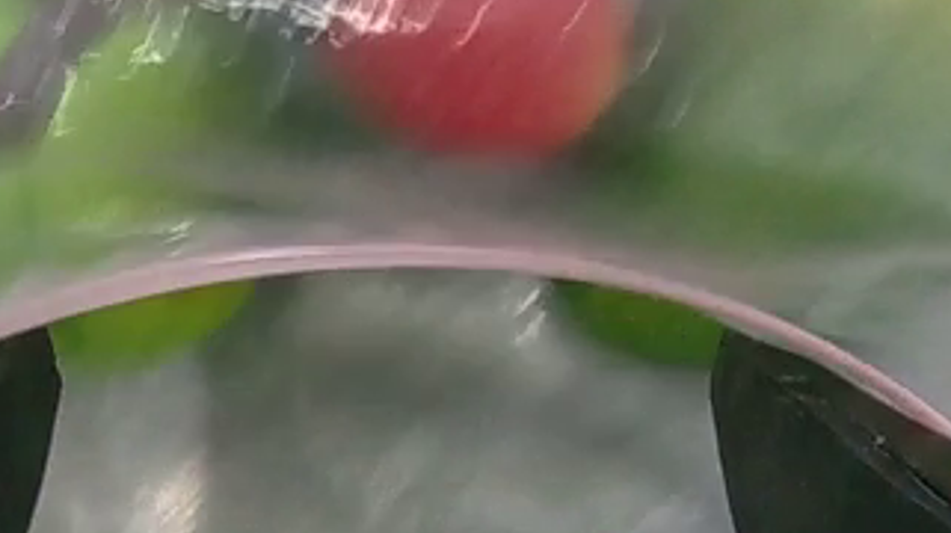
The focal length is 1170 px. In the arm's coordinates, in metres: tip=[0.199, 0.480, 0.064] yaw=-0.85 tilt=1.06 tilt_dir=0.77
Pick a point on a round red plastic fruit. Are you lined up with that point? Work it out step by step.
Round red plastic fruit: pixel (478, 42)
Spot straight below the gripper: (418, 376)
Offset right in the picture ≈ 0.011 m
Offset up in the picture ≈ 0.055 m
Picture right, in the arm's axes = (cos(yaw), sin(yaw)) = (cos(-0.85), sin(-0.85)) = (0.660, -0.751)
Picture up, in the arm's axes = (-sin(yaw), cos(yaw)) = (0.751, 0.660)
Move = offset right · picture right + offset up · picture up = 0.011 · (0.660, -0.751) + 0.055 · (0.751, 0.660) = (0.049, 0.028) m
Goal = tip + move = (0.199, 0.480) + (0.049, 0.028) = (0.248, 0.508) m
Distance to move = √(0.049² + 0.028²) = 0.056 m
Lined up (within 0.02 m)? 0.056 ≥ 0.02, so no
